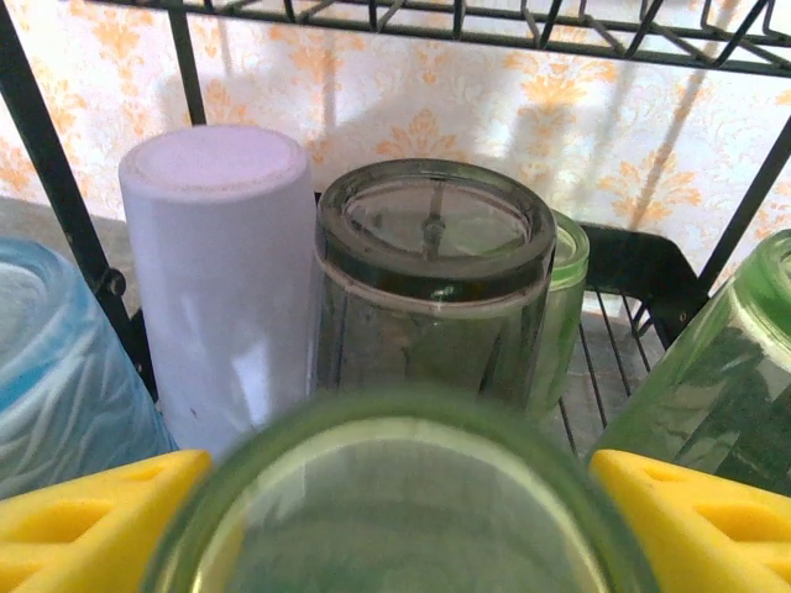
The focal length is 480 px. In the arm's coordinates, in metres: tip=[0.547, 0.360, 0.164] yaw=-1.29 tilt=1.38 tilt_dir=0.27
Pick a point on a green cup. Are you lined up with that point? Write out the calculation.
Green cup: at (408, 562)
Going straight down, the gripper lands at: (402, 474)
Gap right in the image ≈ 0.001 m
Gap up in the image ≈ -0.022 m
Image right, in the arm's axes = (cos(yaw), sin(yaw)) = (cos(-1.29), sin(-1.29)) = (0.277, -0.961)
Image up, in the arm's axes = (-sin(yaw), cos(yaw)) = (0.961, 0.277)
Move = gap right × image right + gap up × image up = 0.001 × (0.277, -0.961) + (-0.022) × (0.961, 0.277) = (-0.021, -0.007) m
Target = tip + move = (0.547, 0.360) + (-0.021, -0.007) = (0.526, 0.353) m
Length of the move = √((-0.021)² + (-0.007)²) = 0.022 m
Lined up (within 0.02 m)? 0.022 ≥ 0.02, so no
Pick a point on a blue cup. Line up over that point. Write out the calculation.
Blue cup: at (56, 371)
Going straight down, the gripper lands at: (402, 474)
Gap right in the image ≈ -0.056 m
Gap up in the image ≈ 0.001 m
Image right, in the arm's axes = (cos(yaw), sin(yaw)) = (cos(-1.29), sin(-1.29)) = (0.277, -0.961)
Image up, in the arm's axes = (-sin(yaw), cos(yaw)) = (0.961, 0.277)
Move = gap right × image right + gap up × image up = -0.056 × (0.277, -0.961) + 0.001 × (0.961, 0.277) = (-0.015, 0.054) m
Target = tip + move = (0.547, 0.360) + (-0.015, 0.054) = (0.532, 0.414) m
Length of the move = √((-0.015)² + 0.054²) = 0.056 m
Lined up already (within 0.02 m)? 0.056 ≥ 0.02, so no
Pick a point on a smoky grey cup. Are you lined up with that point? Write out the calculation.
Smoky grey cup: at (433, 297)
Going straight down, the gripper lands at: (402, 474)
Gap right in the image ≈ 0.006 m
Gap up in the image ≈ 0.027 m
Image right, in the arm's axes = (cos(yaw), sin(yaw)) = (cos(-1.29), sin(-1.29)) = (0.277, -0.961)
Image up, in the arm's axes = (-sin(yaw), cos(yaw)) = (0.961, 0.277)
Move = gap right × image right + gap up × image up = 0.006 × (0.277, -0.961) + 0.027 × (0.961, 0.277) = (0.028, 0.002) m
Target = tip + move = (0.547, 0.360) + (0.028, 0.002) = (0.575, 0.362) m
Length of the move = √(0.028² + 0.002²) = 0.028 m
Lined up (within 0.02 m)? 0.028 ≥ 0.02, so no
